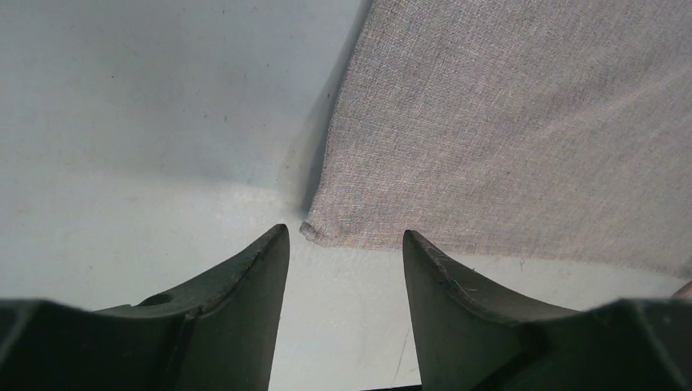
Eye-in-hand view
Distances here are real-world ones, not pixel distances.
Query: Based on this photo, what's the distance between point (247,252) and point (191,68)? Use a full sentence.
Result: Point (247,252) and point (191,68) are 2.9 in apart.
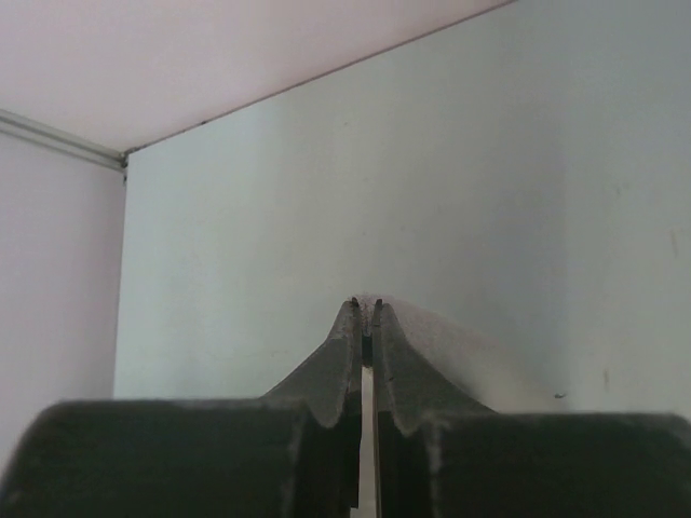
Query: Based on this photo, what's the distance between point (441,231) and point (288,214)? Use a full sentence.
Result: Point (441,231) and point (288,214) are 9.4 in apart.
